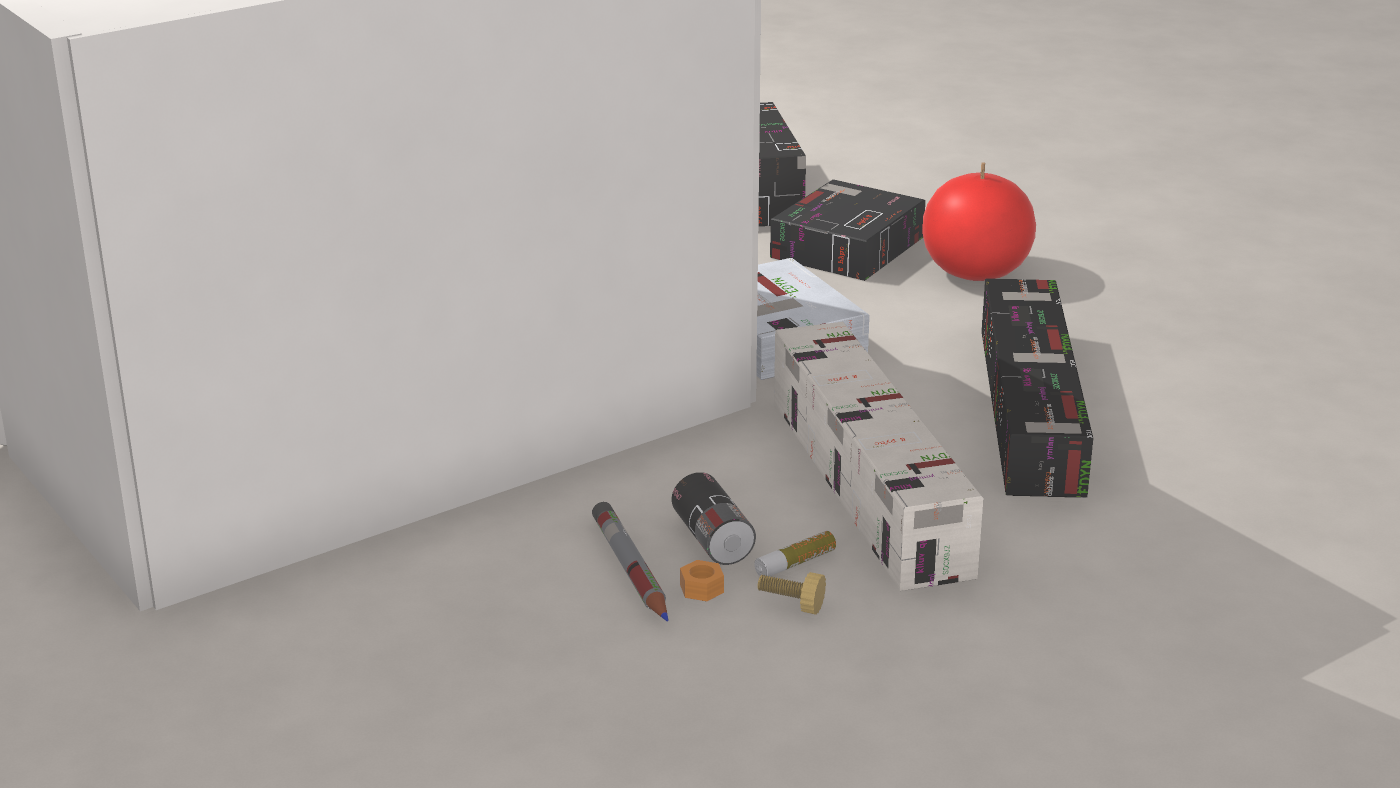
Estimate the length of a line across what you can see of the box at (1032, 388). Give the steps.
Real span: about 4.8 cm
Edge pixels: (991, 395), (1079, 381)
Apparent span = sqrt((1079 - 991)^2 + (395 - 381)^2) = 89 px
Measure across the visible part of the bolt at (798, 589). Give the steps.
Real span: about 3.3 cm
Edge pixels: (758, 582), (824, 595)
Apparent span = sqrt((824 - 758)^2 + (595 - 582)^2) = 67 px
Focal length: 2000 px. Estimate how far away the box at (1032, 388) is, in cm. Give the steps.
Distance from the camera = focal length * real span / apparent span = 2000 * 4.8 / 89 = 107.9 cm
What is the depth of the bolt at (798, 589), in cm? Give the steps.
Distance from the camera = focal length * real span / apparent span = 2000 * 3.3 / 67 = 98.5 cm
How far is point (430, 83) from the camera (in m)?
0.933
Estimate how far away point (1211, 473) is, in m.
1.068
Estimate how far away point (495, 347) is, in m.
1.014
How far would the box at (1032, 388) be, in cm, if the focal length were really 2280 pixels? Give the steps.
Distance from the camera = focal length * real span / apparent span = 2280 * 4.8 / 89 = 123.0 cm
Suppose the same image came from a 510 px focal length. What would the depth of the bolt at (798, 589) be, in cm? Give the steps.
Distance from the camera = focal length * real span / apparent span = 510 * 3.3 / 67 = 25.1 cm
